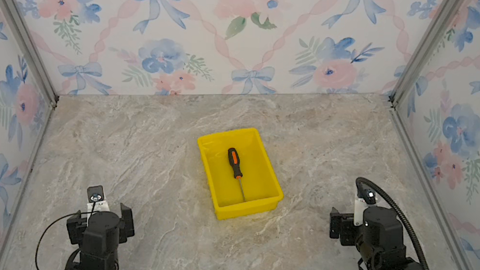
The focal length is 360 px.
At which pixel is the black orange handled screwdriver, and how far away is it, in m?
(233, 156), 1.038 m
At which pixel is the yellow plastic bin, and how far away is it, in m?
(262, 191), 0.999 m
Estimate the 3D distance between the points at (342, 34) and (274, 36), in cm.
20.4
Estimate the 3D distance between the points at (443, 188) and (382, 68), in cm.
40.7
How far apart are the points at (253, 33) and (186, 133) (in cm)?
36.2
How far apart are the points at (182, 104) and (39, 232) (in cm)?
56.9
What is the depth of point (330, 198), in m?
0.99
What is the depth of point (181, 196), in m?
0.99
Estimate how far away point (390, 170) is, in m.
1.04
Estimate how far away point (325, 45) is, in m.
1.10
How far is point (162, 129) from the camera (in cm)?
114.7
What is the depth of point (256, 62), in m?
1.16
